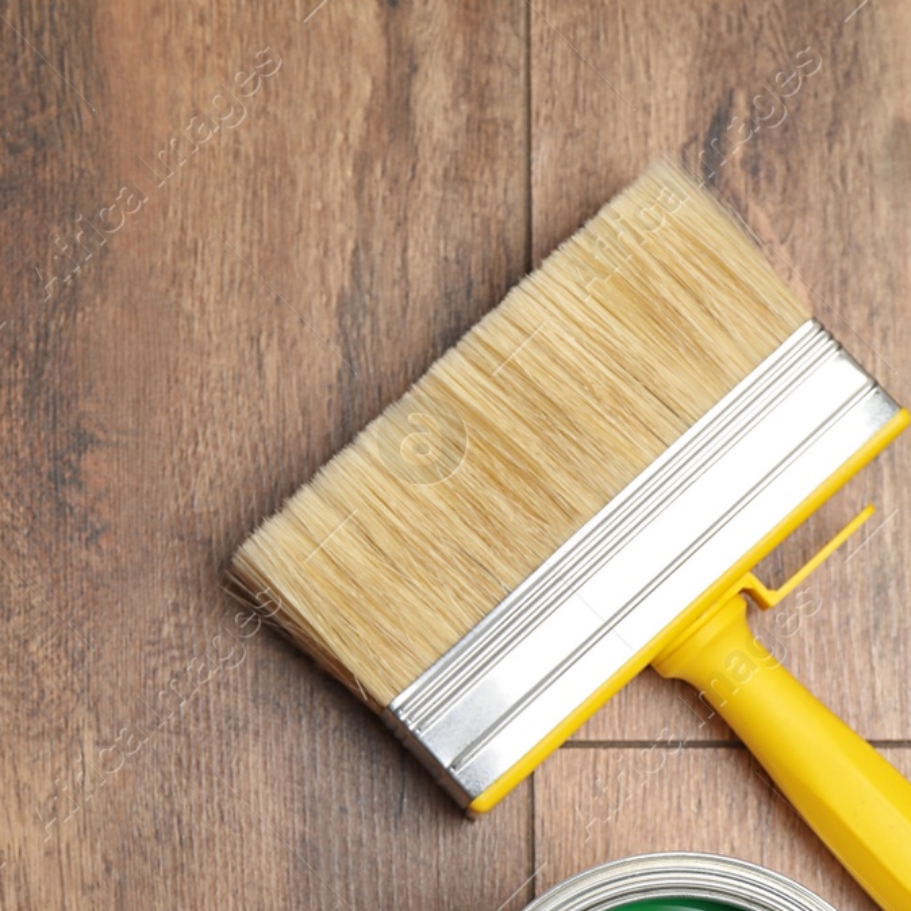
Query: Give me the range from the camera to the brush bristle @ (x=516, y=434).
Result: 434 millimeters from the camera.
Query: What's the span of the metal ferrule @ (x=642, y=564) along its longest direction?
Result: Best guess, 119 millimeters.
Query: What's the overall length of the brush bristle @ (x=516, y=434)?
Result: 124 millimeters.
